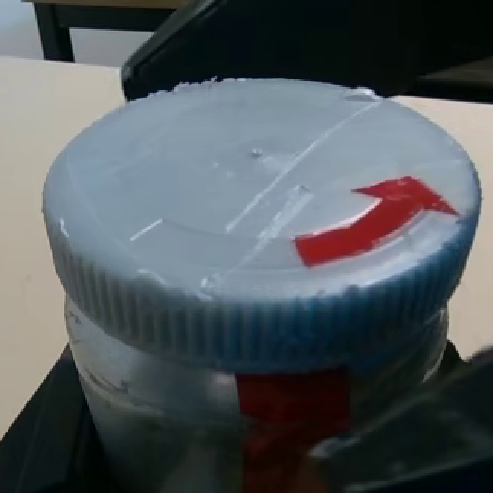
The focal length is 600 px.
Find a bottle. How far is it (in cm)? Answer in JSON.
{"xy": [261, 240], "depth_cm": 6.3}
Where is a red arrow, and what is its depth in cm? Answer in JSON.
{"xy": [405, 196], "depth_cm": 6.7}
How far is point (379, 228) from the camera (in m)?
0.064
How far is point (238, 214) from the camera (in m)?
0.066
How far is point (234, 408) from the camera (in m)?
0.068
